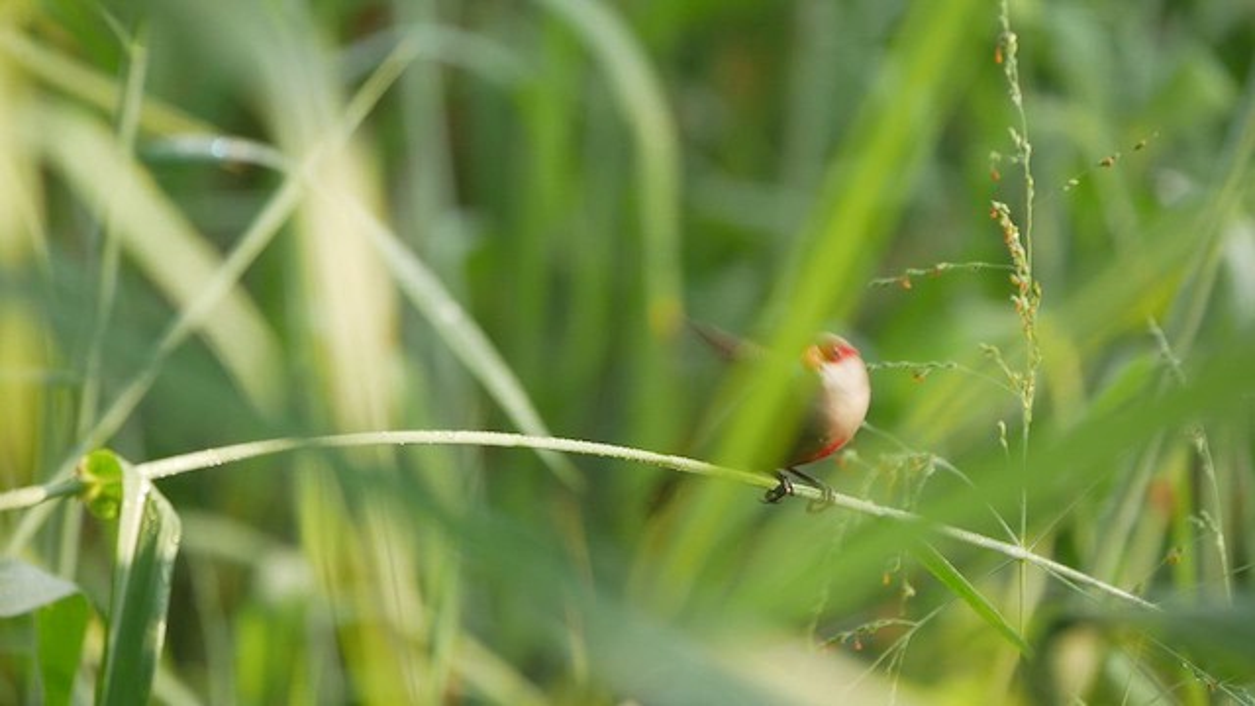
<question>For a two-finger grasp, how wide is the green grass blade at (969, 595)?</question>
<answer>0.7 cm.</answer>
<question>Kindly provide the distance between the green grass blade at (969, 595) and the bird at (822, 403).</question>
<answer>11.2 cm.</answer>
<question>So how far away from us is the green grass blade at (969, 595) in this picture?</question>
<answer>108.5 cm.</answer>
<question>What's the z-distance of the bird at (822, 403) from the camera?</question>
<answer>115.0 cm.</answer>
